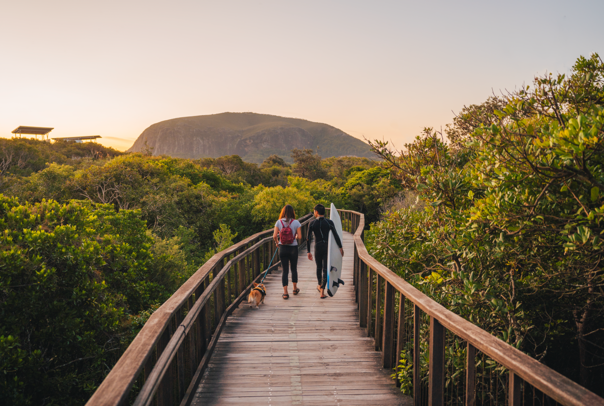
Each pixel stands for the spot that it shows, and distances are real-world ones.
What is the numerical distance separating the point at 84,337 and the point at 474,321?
16.7ft

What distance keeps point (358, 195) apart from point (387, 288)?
31.6 m

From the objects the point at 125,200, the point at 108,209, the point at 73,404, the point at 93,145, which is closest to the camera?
the point at 73,404

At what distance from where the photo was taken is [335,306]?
5.68 meters

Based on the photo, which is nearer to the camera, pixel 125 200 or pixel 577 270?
pixel 577 270

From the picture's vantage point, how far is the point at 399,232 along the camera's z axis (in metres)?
5.59

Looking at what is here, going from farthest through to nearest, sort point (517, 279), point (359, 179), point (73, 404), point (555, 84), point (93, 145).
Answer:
1. point (93, 145)
2. point (359, 179)
3. point (73, 404)
4. point (517, 279)
5. point (555, 84)

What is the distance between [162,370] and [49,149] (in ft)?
159

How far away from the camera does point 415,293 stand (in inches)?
107

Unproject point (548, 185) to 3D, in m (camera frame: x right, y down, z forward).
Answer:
(1.53, -0.11, 2.12)

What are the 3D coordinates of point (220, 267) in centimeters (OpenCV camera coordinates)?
(-116, 92, 488)

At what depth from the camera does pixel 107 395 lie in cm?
137

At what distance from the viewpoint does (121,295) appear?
257 inches

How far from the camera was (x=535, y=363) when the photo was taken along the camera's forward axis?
4.81 feet

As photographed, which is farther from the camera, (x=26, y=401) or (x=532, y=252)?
(x=26, y=401)

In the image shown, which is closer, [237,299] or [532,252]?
[532,252]

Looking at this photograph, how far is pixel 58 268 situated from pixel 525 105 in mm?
6219

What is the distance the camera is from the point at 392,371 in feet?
11.0

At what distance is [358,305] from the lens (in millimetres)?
5445

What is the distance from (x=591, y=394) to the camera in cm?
118

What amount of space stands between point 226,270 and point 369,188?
3226 cm

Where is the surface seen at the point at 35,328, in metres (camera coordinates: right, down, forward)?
(-3.63, 1.72, 4.67)

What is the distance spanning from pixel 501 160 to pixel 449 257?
5.74 ft
